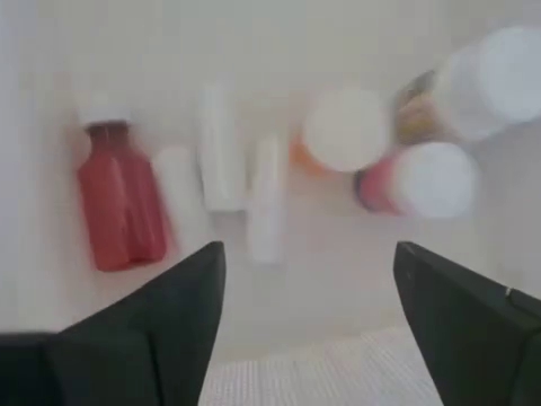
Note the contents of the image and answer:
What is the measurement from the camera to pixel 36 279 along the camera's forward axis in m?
0.242

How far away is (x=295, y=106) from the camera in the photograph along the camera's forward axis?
0.262m

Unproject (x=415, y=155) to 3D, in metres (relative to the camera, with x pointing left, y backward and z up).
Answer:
(-0.080, -0.200, 0.026)

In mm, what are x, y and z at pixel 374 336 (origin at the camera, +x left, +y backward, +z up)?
(-73, -255, -93)

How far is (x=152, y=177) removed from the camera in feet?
0.774

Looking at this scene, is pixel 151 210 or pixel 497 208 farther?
pixel 497 208

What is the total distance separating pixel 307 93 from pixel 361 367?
186 millimetres

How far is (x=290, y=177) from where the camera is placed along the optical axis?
0.854 ft

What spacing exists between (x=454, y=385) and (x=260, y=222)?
18.4 centimetres

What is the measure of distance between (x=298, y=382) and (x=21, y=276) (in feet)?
0.631

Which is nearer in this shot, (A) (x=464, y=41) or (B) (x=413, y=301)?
(B) (x=413, y=301)

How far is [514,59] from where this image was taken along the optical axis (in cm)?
18.3

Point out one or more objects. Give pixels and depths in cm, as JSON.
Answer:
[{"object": "white-capped vial", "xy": [496, 73], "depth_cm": 18.4}, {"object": "red bottle", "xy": [118, 209], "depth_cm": 22.2}]

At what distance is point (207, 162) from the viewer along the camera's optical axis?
253mm

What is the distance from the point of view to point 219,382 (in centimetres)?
23.0

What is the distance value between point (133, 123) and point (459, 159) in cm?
20.6

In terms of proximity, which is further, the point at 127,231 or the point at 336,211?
the point at 336,211

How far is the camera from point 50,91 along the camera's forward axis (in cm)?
24.5
